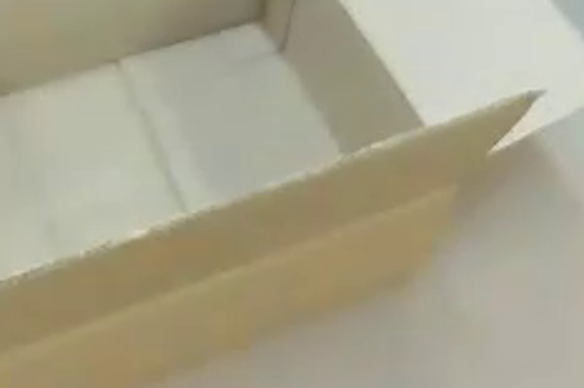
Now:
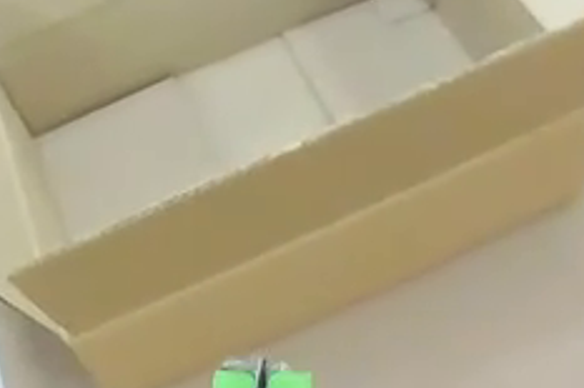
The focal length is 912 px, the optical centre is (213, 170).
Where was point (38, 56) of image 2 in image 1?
out of view
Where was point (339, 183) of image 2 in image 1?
[176, 266]
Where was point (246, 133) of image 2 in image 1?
[69, 170]
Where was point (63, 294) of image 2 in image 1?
out of view
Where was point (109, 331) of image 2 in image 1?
out of view
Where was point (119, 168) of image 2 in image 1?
out of view
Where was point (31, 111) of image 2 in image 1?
out of view
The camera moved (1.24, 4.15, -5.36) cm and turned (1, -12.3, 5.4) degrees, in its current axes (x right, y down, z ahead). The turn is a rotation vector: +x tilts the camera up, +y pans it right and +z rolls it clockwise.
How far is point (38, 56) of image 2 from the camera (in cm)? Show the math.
Same point in image 1: out of view, so can't triangulate
Depth ≈ 67.0 cm
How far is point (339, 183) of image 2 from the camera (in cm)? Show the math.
Same point in image 1: (176, 266)
Lens distortion: small
Corrected for the turn = (176, 266) rotated by (-1, 12.3, -5.4) degrees = (383, 278)
Disparity in y = 278 - 183 = 95 px
Pixels from centre = 278 - 170 = 108 px
Depth = (focal length * move down - pixels from centre * move ahead) / disparity = (912 * 4.15 - 108 * (-5.36)) / 95 = (3784.8 - (-578.88)) / 95 = 4363.68 / 95 = 45.9 cm
